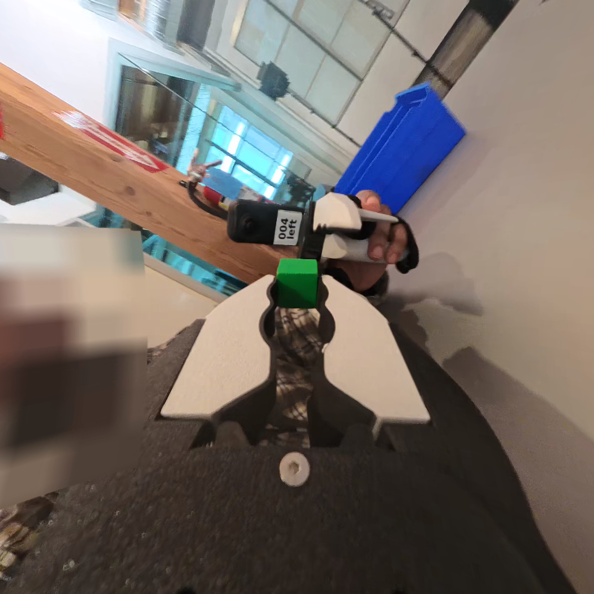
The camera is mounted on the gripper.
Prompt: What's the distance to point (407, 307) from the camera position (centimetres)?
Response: 32.6 cm

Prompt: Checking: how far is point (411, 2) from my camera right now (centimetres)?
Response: 346.9 cm

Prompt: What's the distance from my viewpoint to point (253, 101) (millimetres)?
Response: 4048 mm

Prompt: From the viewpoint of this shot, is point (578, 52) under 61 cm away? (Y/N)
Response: Y

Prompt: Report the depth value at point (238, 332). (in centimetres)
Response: 8.8 cm

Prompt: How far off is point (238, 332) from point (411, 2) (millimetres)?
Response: 5559 mm

